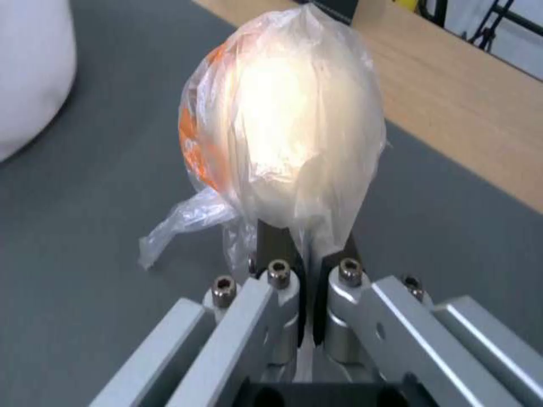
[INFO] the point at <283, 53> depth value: 11.1 centimetres
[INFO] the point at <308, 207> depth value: 10.6 centimetres
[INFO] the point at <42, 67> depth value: 19.9 centimetres
